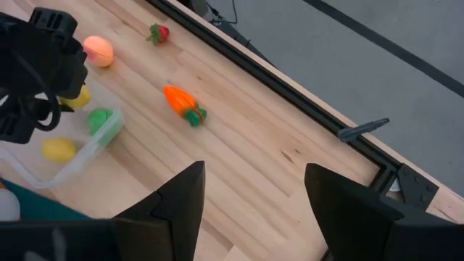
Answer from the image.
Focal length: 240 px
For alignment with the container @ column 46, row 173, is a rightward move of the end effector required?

no

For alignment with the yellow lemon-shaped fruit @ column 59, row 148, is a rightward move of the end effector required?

no

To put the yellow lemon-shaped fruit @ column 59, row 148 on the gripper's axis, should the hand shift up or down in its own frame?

down

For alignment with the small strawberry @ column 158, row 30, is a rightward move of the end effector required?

no

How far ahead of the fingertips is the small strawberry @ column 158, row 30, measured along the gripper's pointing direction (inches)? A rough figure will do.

about 15 in

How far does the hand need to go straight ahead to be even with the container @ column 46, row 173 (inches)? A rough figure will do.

about 10 in

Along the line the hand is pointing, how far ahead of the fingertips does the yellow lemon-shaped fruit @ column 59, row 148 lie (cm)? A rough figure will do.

about 26 cm

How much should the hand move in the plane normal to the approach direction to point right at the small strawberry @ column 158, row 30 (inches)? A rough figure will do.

6 in to the left, 3 in up

